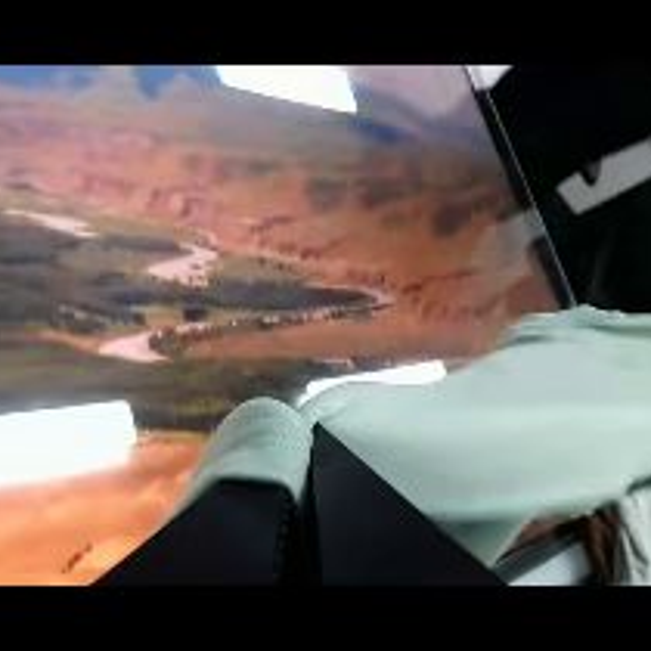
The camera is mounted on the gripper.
[request] Which of the point at column 401, row 116 and the point at column 475, row 125 is the camera farther from? Reply in plain English.
[reply] It would be the point at column 475, row 125.
[request] what depth is the point at column 423, row 97 at
(in meters) A rough figure will do. Reply in plain English.
[reply] The depth is 1.16 m.
[request] Estimate the camera's range to the point at column 7, row 286. (in meters) A rough figure will do. Reply in plain English.
[reply] 0.56 m, roughly.
